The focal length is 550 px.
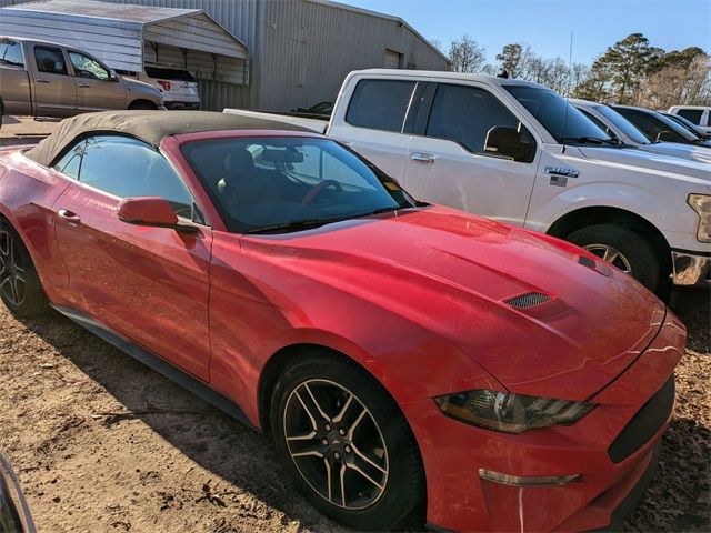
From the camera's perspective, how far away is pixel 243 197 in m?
2.81

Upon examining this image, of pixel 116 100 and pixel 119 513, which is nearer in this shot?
pixel 119 513

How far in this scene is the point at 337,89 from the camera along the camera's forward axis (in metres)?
26.1

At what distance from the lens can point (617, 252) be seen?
4.36 metres

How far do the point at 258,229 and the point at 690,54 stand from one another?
177 feet

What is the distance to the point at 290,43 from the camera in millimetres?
22391

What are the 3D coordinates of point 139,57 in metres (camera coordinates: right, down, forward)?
(-6.55, -6.35, 16.59)

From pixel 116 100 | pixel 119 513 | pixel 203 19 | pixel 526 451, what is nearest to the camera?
pixel 526 451

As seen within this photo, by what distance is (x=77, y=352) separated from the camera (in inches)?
140

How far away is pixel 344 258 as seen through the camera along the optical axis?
7.61 ft

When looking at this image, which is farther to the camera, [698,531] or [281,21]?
[281,21]

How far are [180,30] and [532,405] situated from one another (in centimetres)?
1934

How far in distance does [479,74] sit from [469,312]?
391 cm

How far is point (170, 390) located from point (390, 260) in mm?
1669

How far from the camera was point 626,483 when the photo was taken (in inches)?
77.6

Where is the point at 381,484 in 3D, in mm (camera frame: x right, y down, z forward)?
(97, 813, 2037)

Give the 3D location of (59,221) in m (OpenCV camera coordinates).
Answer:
(-1.80, -0.27, 3.32)

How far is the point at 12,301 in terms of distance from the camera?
3.93 m

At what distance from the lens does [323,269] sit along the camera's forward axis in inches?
88.4

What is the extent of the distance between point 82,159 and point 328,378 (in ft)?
7.89

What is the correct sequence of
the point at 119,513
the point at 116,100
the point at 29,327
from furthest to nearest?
the point at 116,100, the point at 29,327, the point at 119,513

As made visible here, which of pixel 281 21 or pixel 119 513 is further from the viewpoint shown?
pixel 281 21

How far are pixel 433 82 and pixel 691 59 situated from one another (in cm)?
4861
